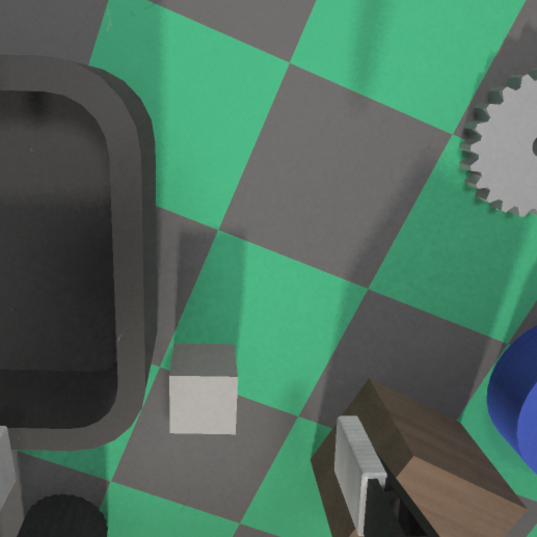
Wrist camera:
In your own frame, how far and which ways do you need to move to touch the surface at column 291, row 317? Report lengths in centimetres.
right by 4.0 centimetres; up by 1.7 centimetres; forward by 4.8 centimetres
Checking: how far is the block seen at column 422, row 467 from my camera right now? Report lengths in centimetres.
14.4 centimetres
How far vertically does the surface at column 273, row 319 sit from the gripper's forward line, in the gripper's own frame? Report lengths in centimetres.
up by 1.6 centimetres
